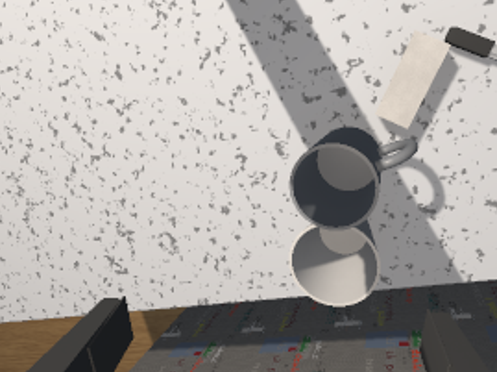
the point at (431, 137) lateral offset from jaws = 13.2 cm to the right
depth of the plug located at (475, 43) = 33.7 cm
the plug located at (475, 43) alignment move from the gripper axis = 15.8 cm to the right / 7.1 cm up
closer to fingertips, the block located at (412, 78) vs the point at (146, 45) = The block located at (412, 78)
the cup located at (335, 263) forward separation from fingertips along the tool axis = 25.3 cm
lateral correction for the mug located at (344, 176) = Right
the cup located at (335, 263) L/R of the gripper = Right
